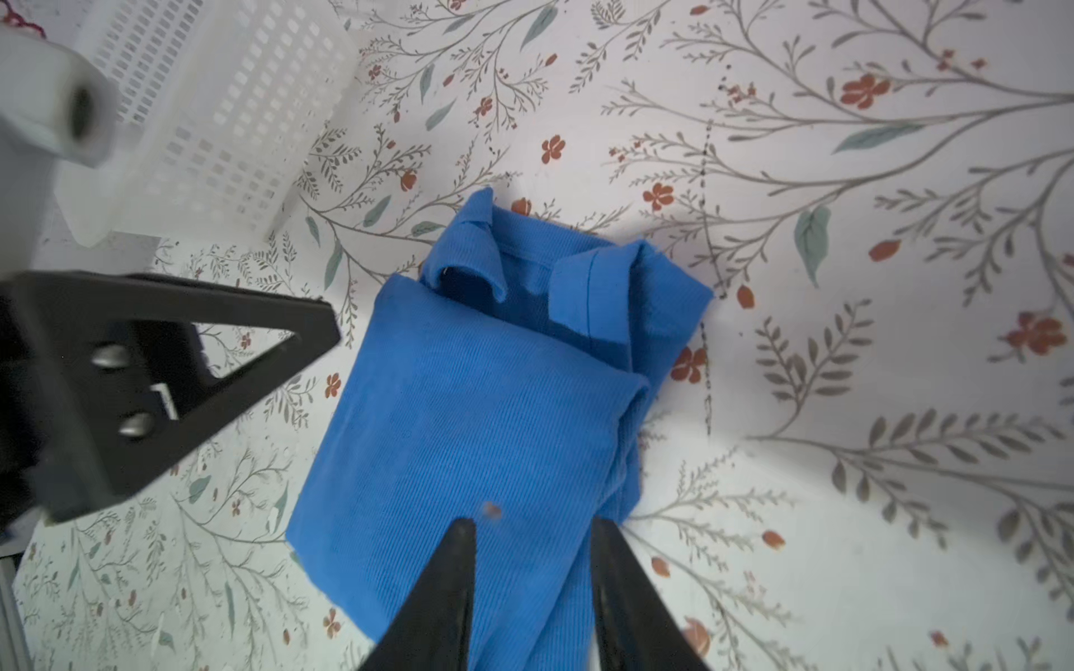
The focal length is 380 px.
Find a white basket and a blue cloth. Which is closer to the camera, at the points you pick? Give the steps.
White basket: at (232, 75), depth ≈ 26.7 cm
Blue cloth: at (512, 364), depth ≈ 17.0 cm
Comparison: 17.0 < 26.7
Answer: blue cloth
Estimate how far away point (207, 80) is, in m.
0.256
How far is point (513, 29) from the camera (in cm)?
26.6
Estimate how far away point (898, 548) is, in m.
0.129
